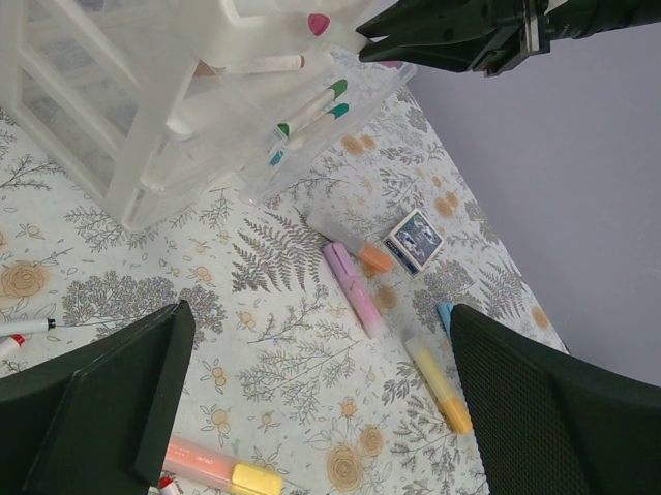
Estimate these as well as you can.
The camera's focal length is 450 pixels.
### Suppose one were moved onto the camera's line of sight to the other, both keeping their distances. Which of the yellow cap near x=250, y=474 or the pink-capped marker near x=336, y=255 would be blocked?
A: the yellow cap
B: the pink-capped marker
B: the pink-capped marker

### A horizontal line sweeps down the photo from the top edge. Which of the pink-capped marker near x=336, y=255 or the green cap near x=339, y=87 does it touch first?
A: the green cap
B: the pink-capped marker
A: the green cap

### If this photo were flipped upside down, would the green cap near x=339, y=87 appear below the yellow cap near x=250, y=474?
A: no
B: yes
B: yes

